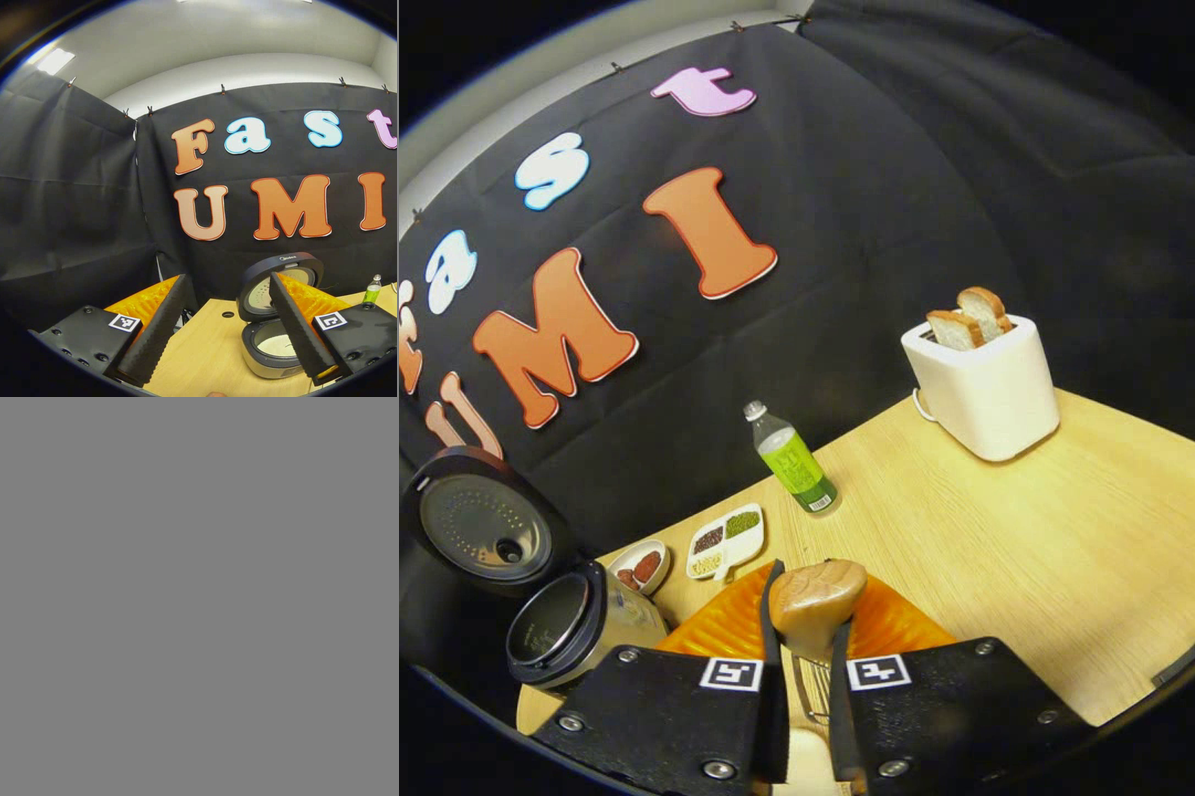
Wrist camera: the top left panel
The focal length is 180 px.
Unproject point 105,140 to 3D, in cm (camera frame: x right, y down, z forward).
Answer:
(-55.3, -37.4, 87.9)

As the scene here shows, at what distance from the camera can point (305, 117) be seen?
667 millimetres

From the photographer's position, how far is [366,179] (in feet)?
1.705

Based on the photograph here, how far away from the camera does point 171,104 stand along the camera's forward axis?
3.496 ft

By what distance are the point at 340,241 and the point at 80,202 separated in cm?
119.5

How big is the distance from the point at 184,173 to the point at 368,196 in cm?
96.1

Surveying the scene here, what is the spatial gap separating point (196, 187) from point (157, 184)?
0.970ft

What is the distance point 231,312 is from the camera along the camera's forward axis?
654mm

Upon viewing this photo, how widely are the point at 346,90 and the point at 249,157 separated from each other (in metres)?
0.784

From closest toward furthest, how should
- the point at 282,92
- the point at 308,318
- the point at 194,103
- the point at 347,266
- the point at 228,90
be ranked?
the point at 308,318, the point at 347,266, the point at 282,92, the point at 228,90, the point at 194,103

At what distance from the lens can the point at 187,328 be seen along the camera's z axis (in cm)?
54.5

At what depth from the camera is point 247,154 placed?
802 mm

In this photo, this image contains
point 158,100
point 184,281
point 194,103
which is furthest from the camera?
point 158,100

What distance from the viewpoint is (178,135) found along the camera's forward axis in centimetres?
99.4

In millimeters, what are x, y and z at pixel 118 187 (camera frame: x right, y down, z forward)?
(-460, -73, 940)

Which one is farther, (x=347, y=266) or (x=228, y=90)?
(x=228, y=90)

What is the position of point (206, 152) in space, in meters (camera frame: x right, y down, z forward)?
(0.040, -0.273, 0.903)

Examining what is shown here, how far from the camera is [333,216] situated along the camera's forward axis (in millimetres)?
600

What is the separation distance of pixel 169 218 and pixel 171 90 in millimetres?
1060

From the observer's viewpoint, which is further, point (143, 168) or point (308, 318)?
point (143, 168)

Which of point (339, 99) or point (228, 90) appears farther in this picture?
point (228, 90)

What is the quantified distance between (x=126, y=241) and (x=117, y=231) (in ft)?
0.268

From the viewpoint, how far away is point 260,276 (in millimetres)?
312
